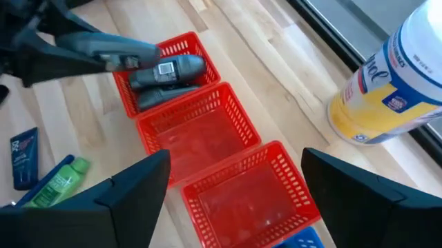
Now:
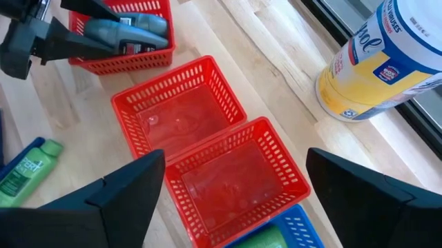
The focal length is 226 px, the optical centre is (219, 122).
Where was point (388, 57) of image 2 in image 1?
[395, 88]
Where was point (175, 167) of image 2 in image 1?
[192, 186]
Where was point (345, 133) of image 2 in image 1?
[357, 156]
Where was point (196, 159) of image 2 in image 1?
[212, 179]
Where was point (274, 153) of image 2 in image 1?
[287, 175]
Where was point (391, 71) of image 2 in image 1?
[399, 101]
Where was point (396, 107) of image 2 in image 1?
[409, 132]
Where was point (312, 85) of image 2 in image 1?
[324, 110]
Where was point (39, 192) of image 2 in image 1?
hidden
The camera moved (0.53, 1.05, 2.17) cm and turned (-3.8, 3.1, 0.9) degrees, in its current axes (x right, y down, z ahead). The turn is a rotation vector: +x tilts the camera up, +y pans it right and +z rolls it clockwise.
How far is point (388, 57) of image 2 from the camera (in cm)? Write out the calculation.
In image 1: (395, 88)
Lens distortion: small
With the camera's turn undone = (395, 88) rotated by (3.8, -3.1, -0.9) degrees = (377, 72)
Disparity in y = 72 - 57 = 15 px
Pixels from centre = 72 - 122 = -50 px
Depth = (focal length · move down - pixels from centre · move ahead) / disparity = (226 · 1.05 - (-50) · 2.17) / 15 = (237.3 - (-108.5)) / 15 = 345.8 / 15 = 23.1 cm
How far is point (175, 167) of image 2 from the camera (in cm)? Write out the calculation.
In image 1: (192, 186)
Lens distortion: small
With the camera's turn undone = (192, 186) rotated by (3.8, -3.1, -0.9) degrees = (181, 171)
Disparity in x = 181 - 175 = 6 px, too small to triangulate
Estimated depth ≈ 28.8 cm
